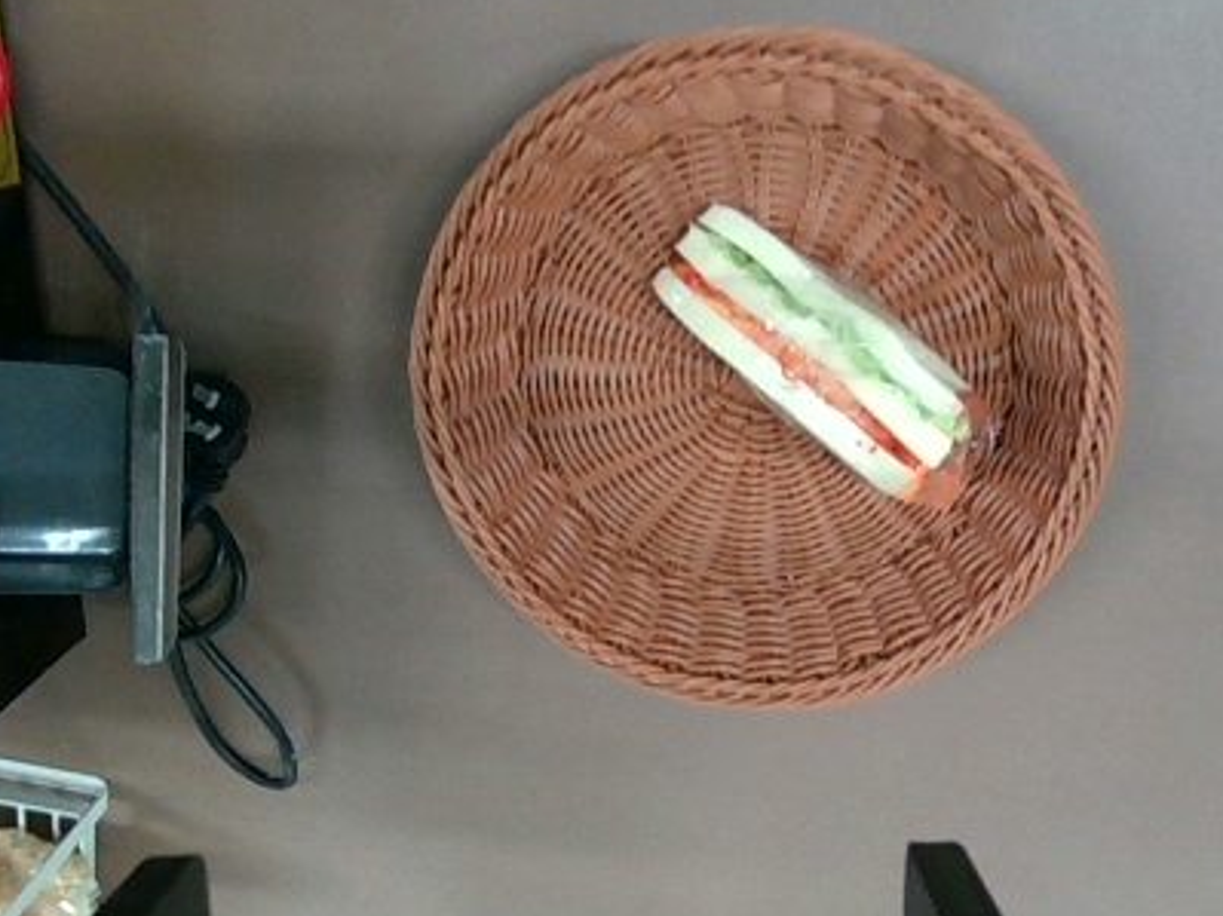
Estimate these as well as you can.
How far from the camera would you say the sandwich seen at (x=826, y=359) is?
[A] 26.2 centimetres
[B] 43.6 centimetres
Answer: B
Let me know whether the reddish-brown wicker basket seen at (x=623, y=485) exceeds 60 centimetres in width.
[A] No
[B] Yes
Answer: A
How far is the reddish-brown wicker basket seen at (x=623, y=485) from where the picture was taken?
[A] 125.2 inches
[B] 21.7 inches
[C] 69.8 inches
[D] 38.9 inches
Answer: B
